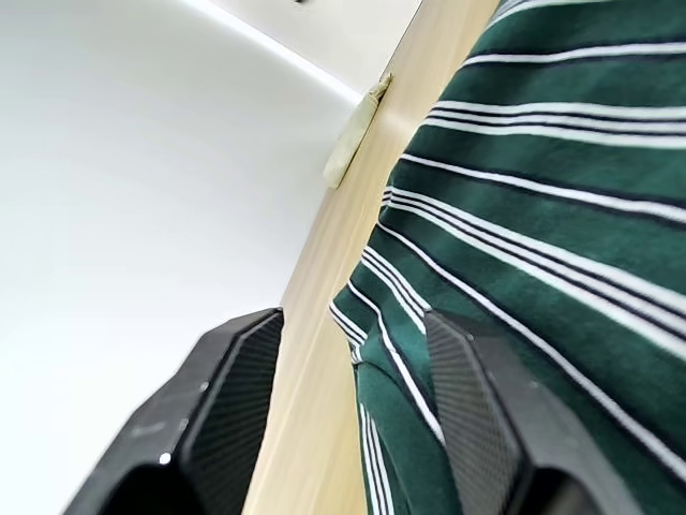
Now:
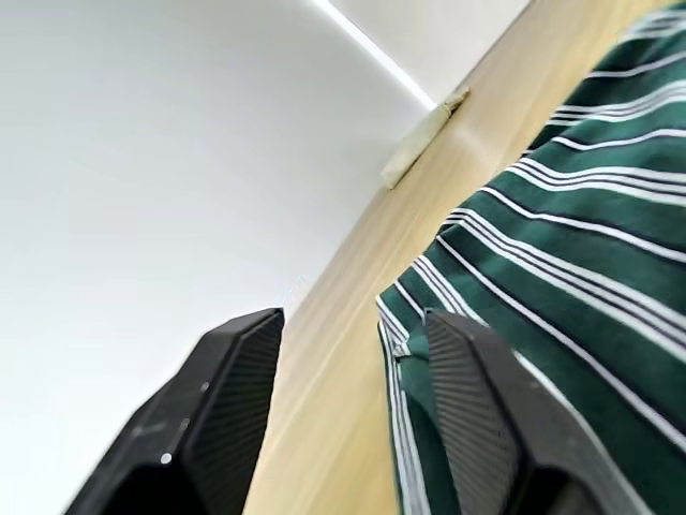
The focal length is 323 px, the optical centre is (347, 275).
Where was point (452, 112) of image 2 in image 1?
[379, 100]
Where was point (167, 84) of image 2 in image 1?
[76, 128]
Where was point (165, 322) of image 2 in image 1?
[129, 380]
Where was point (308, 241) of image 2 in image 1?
[265, 260]
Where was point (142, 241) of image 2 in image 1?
[83, 301]
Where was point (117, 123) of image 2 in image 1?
[29, 181]
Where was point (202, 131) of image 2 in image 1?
[125, 170]
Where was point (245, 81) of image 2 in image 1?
[161, 108]
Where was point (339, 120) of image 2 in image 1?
[270, 130]
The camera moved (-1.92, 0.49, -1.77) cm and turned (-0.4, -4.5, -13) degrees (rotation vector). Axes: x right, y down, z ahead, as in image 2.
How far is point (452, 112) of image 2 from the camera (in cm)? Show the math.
In image 1: (379, 100)
Lens distortion: small
Without the rotation = (379, 100) rotated by (0.4, 4.5, 13) degrees = (445, 109)
Parallax in x = 445 − 452 = -7 px, too small to triangulate
Depth ≈ 61.1 cm
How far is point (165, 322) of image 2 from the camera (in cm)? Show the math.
In image 1: (129, 380)
Lens distortion: small
Without the rotation = (129, 380) rotated by (0.4, 4.5, 13) degrees = (148, 326)
Parallax in x = 148 − 165 = -17 px
Pixels from centre = 148 − 347 = -199 px
Depth = (focal length × move right − pixels from centre × move ahead) ÷ parallax = (323 × (-1.92) − (-199) × (-1.77)) ÷ (-17) = (-620.16 − 352.23) ÷ (-17) = -972.39 ÷ (-17) = 57.2 cm
